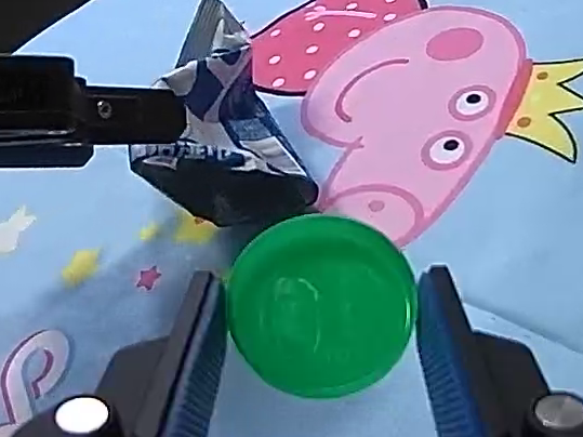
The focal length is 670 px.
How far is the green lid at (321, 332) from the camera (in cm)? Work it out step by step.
Physical size ≈ 3.6 cm
Edge pixels: (321, 214), (321, 397)
Apparent size = 397 - 214 = 183 px
Depth = focal length * physical size / apparent size = 670 * 3.6 / 183 = 13.2 cm
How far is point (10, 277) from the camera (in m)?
0.306
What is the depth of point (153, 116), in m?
0.213
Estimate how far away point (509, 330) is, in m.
0.190
